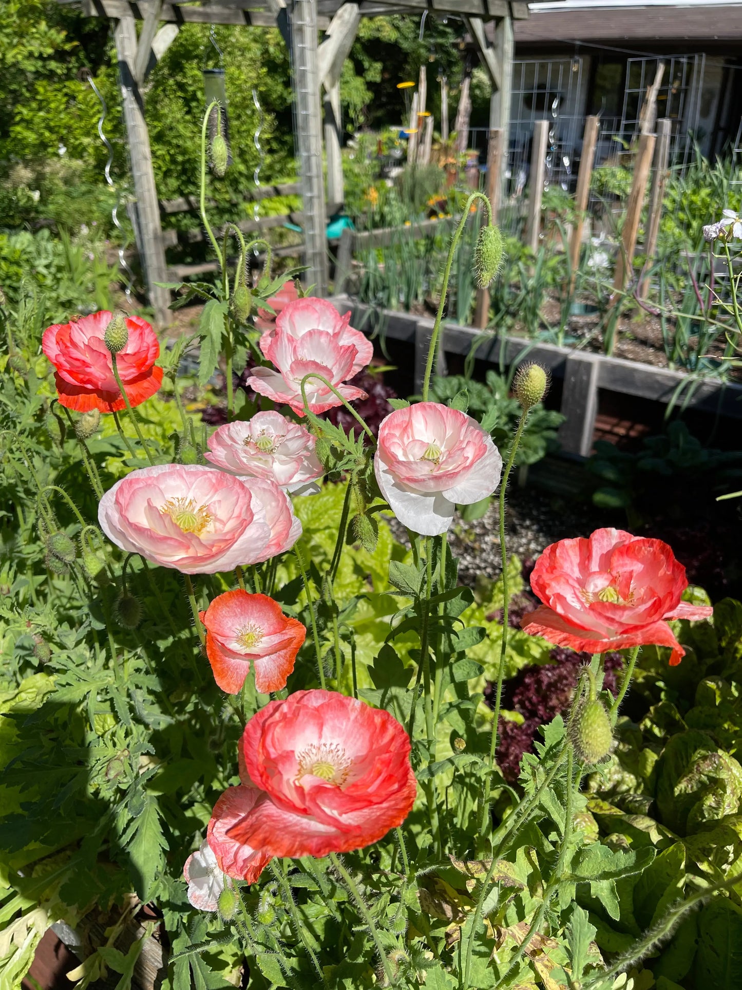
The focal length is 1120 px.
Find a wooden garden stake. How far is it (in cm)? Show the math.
Location: (496, 203)
Edges: (480, 328), (498, 128)
Span in pixels = √((498 - 480)² + (328 - 128)²) = 201 px
Actual span ≈ 87.2 cm
Distance = focal length · actual span / span in pixels = 1120 · 87.2 / 201 = 485.9 cm
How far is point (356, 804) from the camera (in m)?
1.937
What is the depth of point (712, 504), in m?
3.858
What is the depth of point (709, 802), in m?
2.607
